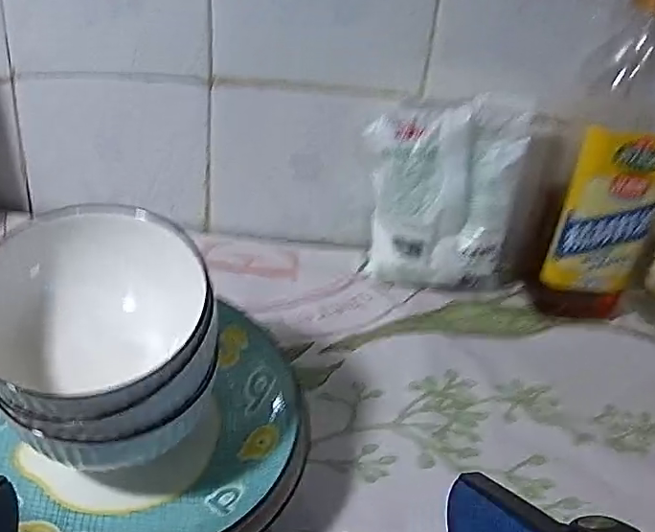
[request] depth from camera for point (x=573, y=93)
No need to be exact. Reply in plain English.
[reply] Roughly 479 millimetres.
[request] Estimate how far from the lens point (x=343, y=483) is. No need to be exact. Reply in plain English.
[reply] Estimated at 391 millimetres.
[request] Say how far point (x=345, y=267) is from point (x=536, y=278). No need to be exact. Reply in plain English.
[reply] They're about 147 millimetres apart.
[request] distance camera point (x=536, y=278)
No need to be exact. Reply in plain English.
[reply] It's about 529 millimetres away.
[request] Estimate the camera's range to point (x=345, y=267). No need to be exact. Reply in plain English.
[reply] It's 543 millimetres away.
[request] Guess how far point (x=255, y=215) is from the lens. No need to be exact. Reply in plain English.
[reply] 554 millimetres from the camera.
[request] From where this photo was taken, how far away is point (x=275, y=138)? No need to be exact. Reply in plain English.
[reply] The camera is 515 millimetres from point (x=275, y=138).
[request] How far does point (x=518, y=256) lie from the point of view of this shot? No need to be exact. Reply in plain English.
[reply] Estimated at 540 millimetres.
